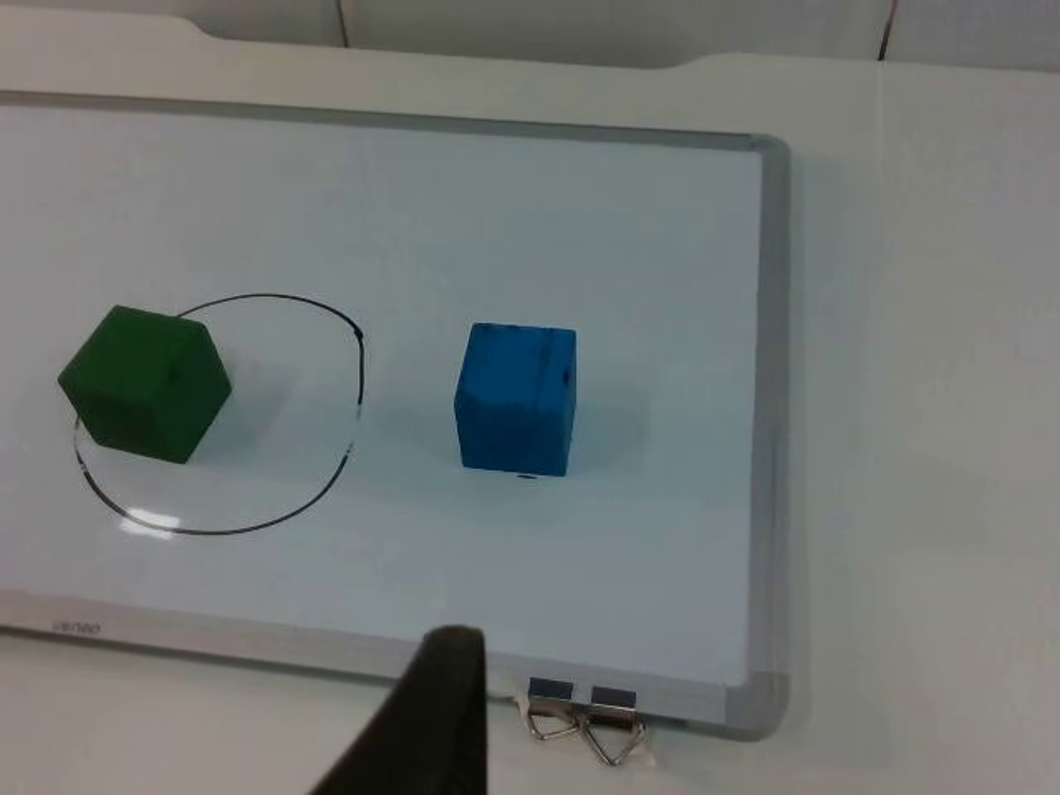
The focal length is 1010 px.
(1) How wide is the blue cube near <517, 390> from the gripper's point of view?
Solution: 2.1 inches.
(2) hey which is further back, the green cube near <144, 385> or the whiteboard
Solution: The whiteboard.
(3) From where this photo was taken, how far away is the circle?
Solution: 19.2 inches.
